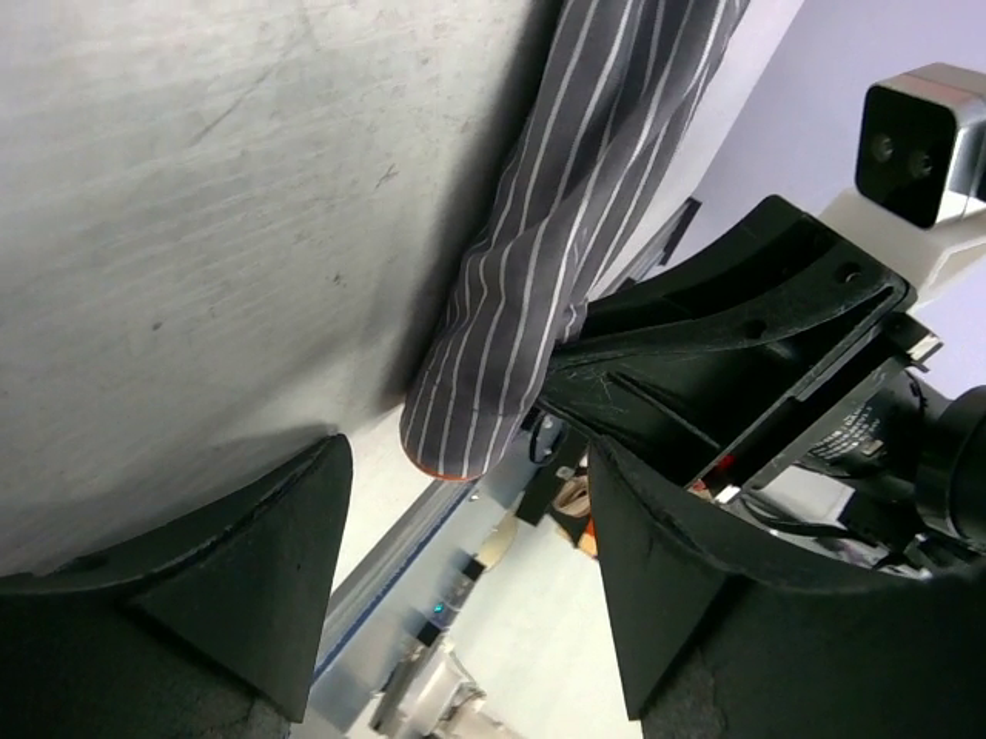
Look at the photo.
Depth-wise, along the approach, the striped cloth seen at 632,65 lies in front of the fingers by 0.041 m.
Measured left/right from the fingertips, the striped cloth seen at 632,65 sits 0.032 m to the right.
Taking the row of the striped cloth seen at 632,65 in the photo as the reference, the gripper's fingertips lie below it.
